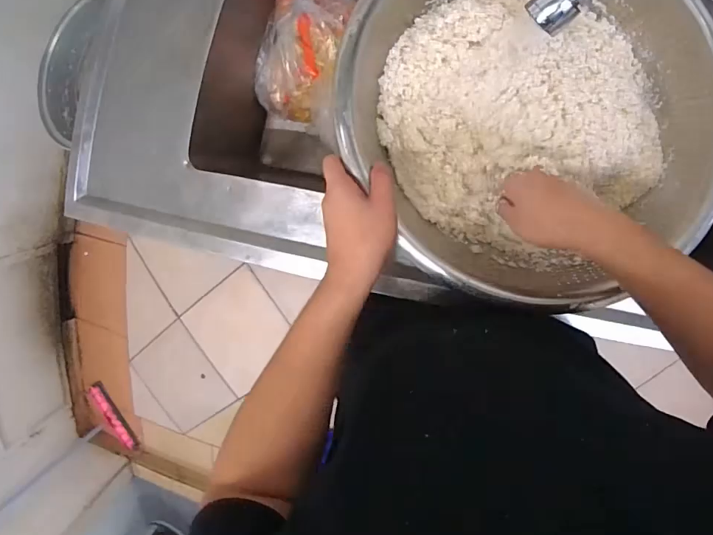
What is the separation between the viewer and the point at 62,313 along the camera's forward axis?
187.4cm

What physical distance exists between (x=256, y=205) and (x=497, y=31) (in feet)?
1.369

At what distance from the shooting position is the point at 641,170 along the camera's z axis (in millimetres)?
502

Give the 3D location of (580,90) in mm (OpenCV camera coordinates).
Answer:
(260, -214, 463)

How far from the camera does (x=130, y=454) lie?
1.956 meters

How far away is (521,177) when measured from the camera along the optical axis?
0.450 metres

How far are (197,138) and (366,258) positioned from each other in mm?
429

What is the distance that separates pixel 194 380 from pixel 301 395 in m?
1.594

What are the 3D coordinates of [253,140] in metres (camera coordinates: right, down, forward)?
(-0.216, -0.255, 0.890)

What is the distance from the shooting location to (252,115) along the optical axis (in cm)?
85.2

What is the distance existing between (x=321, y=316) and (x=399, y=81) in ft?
0.967

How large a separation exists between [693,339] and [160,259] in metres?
1.770

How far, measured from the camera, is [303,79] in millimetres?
799

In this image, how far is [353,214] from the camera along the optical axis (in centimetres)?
44.9

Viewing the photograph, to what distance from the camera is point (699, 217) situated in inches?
16.09

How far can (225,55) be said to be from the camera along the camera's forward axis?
685 millimetres

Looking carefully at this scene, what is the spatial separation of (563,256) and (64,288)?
7.014 feet

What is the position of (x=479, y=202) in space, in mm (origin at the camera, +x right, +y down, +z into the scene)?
(158, -86, 572)
